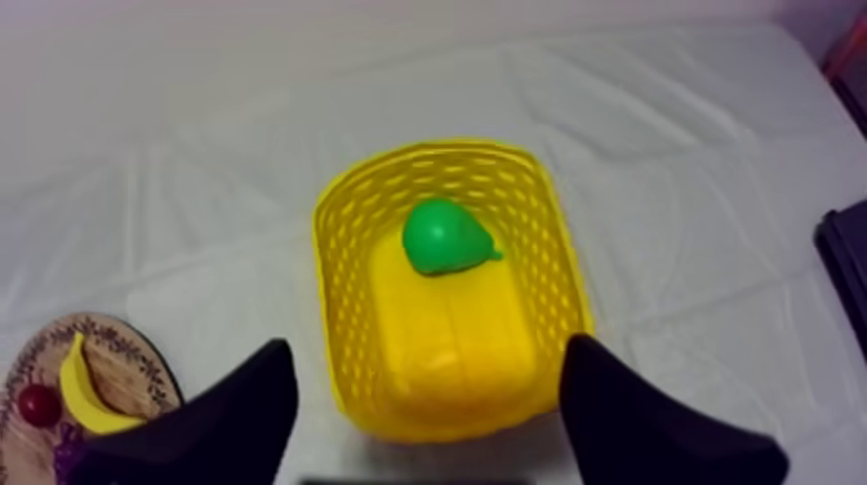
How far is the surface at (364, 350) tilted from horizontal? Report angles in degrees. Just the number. 77
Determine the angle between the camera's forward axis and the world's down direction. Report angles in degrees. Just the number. 24
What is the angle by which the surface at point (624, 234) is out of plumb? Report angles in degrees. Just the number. 90
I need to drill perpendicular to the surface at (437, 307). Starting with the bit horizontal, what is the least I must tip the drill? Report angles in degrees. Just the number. 88
